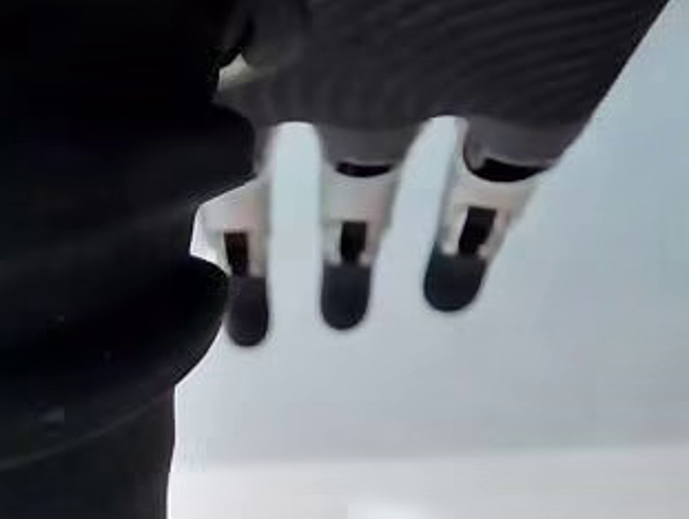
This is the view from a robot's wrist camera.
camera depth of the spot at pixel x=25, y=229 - 49 mm
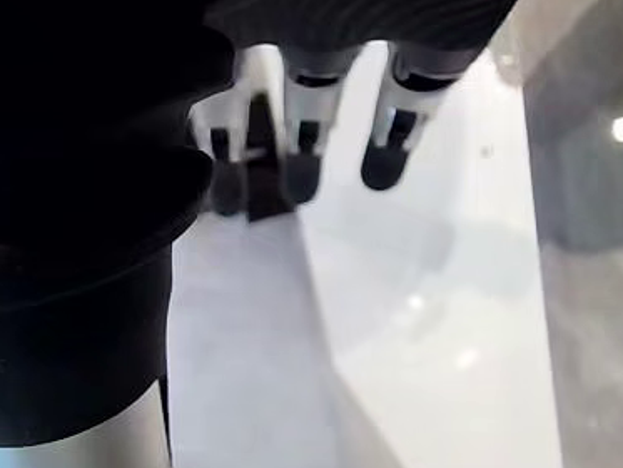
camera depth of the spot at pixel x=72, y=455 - 61 mm
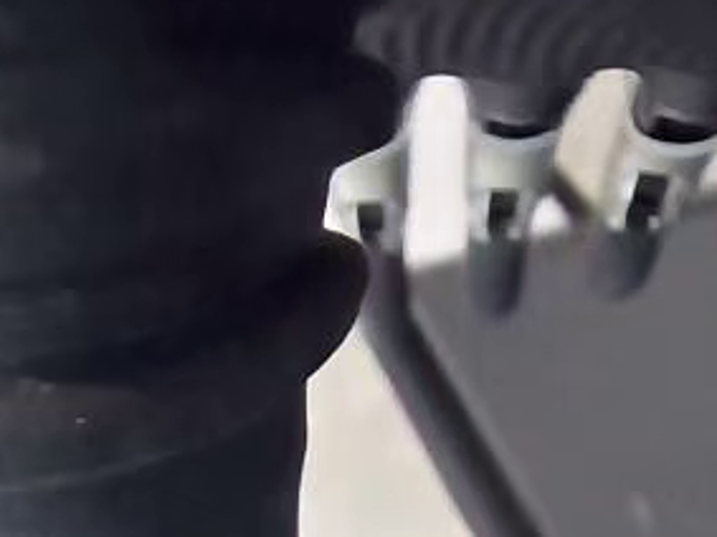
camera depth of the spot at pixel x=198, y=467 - 61 mm
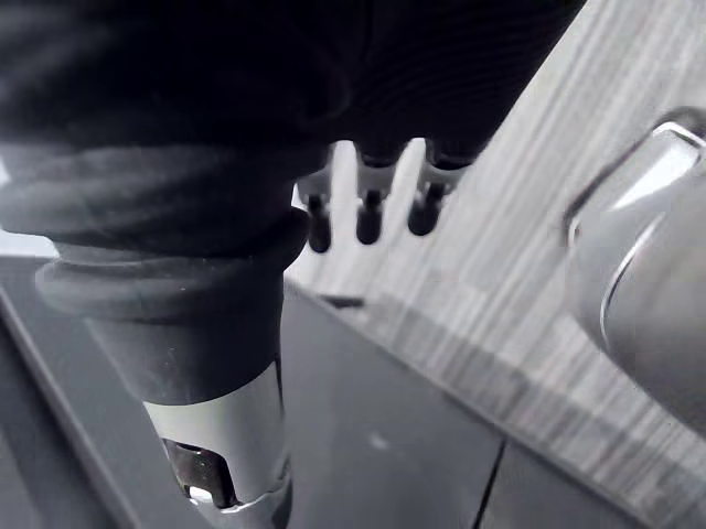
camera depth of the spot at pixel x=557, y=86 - 525 mm
